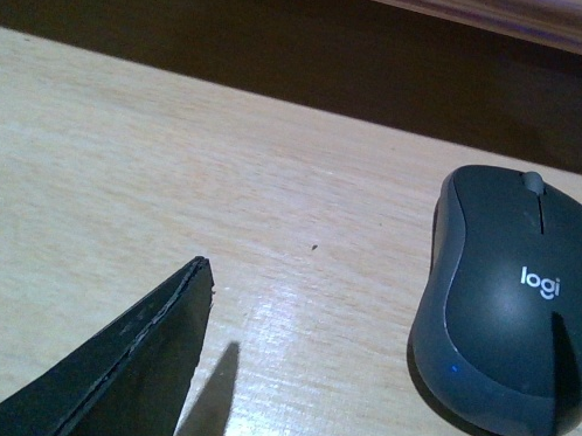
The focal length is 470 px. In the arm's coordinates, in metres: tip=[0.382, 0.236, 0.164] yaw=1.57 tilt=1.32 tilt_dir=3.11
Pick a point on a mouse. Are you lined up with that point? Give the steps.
Mouse: at (507, 350)
Spot straight below the gripper: (360, 376)
Offset right in the picture ≈ 0.037 m
Offset up in the picture ≈ -0.001 m
Picture right, in the arm's axes = (cos(yaw), sin(yaw)) = (cos(1.57), sin(1.57)) = (0.001, 1.000)
Picture up, in the arm's axes = (-sin(yaw), cos(yaw)) = (-1.000, 0.001)
Move = offset right · picture right + offset up · picture up = 0.037 · (0.001, 1.000) + (-0.001) · (-1.000, 0.001) = (0.001, 0.037) m
New position = tip + move = (0.382, 0.236) + (0.001, 0.037) = (0.383, 0.273) m
Distance to move = √(0.001² + 0.037²) = 0.037 m
Lined up (within 0.02 m)? 0.037 ≥ 0.02, so no
